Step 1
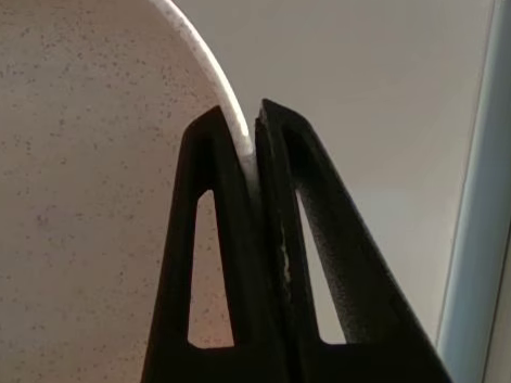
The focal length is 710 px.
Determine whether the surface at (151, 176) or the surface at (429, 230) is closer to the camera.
surface at (151, 176)
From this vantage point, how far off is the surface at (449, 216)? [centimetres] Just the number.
29.7
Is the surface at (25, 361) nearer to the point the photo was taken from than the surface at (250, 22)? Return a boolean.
true
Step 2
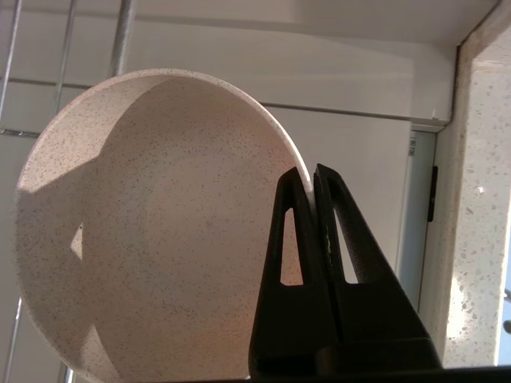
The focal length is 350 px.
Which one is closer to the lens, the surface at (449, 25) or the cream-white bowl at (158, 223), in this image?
cream-white bowl at (158, 223)
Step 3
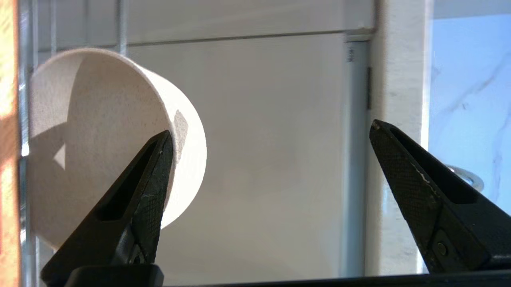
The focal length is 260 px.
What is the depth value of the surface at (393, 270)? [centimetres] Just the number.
25.6
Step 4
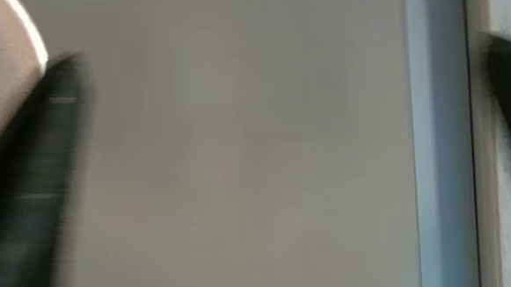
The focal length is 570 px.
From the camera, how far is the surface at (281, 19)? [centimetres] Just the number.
29.7
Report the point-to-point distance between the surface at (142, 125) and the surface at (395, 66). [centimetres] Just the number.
14.2
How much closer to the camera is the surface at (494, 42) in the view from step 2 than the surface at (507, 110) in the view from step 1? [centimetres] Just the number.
9.3
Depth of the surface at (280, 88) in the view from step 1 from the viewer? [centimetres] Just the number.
29.9
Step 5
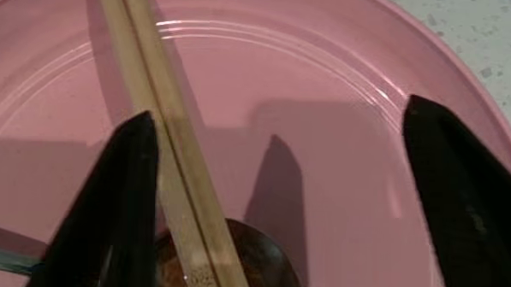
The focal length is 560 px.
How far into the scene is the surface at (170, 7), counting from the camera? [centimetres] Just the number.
19.1
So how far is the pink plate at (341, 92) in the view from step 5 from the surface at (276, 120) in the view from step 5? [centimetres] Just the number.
2.6
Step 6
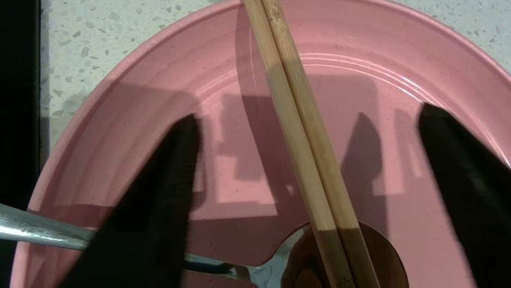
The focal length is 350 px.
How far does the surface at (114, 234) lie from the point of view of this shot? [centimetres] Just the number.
7.5
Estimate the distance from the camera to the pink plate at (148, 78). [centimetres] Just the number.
12.7
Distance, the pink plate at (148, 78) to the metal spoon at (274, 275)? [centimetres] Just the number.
8.3
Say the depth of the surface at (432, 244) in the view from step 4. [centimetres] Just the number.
31.5
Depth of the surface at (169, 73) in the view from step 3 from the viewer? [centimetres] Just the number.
31.6
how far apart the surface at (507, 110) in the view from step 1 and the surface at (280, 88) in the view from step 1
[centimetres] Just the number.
10.3
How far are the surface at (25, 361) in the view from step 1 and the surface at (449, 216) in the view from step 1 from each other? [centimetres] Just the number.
18.5
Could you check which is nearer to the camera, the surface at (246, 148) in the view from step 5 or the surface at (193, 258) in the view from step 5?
surface at (193, 258) in the view from step 5
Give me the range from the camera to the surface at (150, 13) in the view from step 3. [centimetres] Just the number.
31.2
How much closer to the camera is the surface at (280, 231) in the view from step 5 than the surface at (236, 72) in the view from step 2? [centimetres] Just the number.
11.6
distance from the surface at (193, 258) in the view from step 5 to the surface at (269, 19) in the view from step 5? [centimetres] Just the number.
9.6
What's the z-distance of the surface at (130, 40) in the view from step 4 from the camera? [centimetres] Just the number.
31.5
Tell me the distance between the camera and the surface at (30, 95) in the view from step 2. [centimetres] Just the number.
32.7
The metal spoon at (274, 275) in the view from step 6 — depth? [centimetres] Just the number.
13.0
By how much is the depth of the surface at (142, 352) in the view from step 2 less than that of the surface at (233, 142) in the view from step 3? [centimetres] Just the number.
13.4
